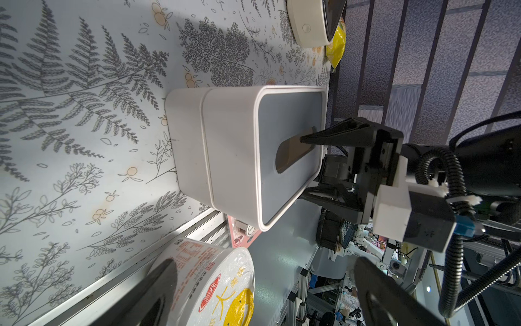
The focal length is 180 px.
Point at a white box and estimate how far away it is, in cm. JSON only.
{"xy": [230, 126], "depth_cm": 14.5}
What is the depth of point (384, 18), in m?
0.583
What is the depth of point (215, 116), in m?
0.153
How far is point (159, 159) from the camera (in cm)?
19.7
